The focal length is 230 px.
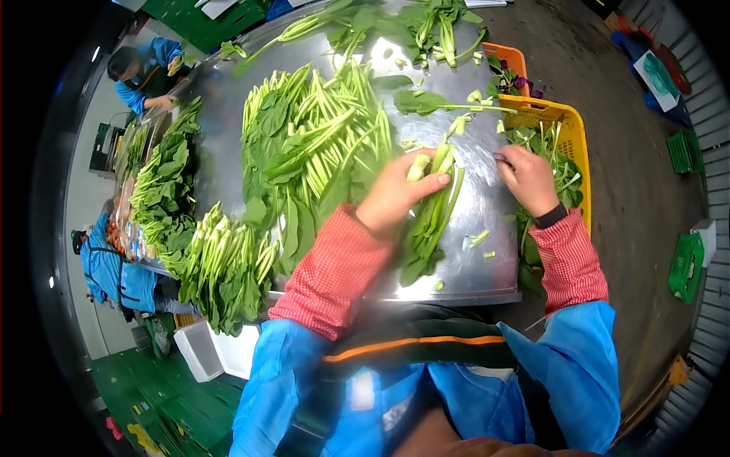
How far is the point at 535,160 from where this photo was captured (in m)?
0.277

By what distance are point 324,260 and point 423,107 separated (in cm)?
44.6

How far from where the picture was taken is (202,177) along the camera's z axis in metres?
0.696

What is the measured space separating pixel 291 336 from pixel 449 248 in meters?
0.385

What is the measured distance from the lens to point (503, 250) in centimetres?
49.6

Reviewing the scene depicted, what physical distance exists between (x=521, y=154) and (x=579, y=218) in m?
0.128

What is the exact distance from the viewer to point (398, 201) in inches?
10.85

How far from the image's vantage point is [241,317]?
0.537 metres

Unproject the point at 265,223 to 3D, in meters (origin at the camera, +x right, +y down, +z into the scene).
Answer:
(-0.337, -0.009, 0.566)

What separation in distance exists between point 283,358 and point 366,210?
21.1cm

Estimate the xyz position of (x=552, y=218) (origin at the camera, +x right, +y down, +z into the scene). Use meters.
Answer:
(0.252, -0.013, 0.301)

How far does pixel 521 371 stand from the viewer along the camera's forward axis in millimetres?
186

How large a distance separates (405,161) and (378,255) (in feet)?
0.397

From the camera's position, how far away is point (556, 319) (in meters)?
0.251

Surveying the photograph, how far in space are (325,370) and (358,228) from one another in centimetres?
17.5

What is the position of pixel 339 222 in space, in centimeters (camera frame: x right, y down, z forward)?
(-6.2, -0.5, 27.8)

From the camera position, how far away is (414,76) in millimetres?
534

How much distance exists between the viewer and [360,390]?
0.184m
